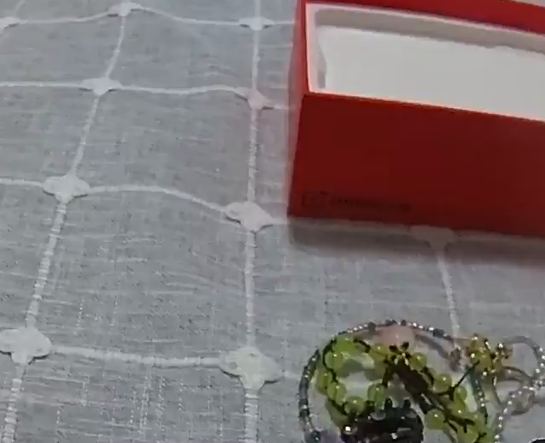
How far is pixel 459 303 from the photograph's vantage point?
7.11 inches

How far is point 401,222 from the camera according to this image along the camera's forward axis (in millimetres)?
200

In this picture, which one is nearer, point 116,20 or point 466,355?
point 466,355

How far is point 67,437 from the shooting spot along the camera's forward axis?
145mm

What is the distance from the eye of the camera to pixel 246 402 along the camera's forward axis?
6.12 inches

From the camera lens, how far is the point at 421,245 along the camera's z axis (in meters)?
0.195

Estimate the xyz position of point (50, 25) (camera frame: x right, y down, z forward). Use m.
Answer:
(-0.105, -0.095, 0.275)

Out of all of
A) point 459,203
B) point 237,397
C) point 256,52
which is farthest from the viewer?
point 256,52

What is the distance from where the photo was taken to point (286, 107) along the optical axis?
23.7 cm

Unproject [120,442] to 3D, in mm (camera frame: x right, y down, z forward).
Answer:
(-38, 55, 146)

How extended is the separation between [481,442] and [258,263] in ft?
0.272

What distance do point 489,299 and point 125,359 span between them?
109 mm

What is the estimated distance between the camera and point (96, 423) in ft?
0.487

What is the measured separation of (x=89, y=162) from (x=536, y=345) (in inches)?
6.21

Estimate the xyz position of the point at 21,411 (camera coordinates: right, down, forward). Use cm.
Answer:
(-6.5, 4.9, 14.8)

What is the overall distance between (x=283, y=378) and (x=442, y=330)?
0.159 ft

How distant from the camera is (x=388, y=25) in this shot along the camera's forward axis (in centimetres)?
24.8

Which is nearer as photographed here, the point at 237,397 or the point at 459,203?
the point at 237,397

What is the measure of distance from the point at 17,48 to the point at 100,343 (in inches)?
6.46

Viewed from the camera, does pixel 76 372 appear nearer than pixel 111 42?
Yes

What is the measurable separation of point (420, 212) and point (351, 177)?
0.027 m

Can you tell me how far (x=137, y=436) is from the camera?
14.7cm

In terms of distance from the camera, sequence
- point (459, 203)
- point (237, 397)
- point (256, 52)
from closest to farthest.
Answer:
1. point (237, 397)
2. point (459, 203)
3. point (256, 52)
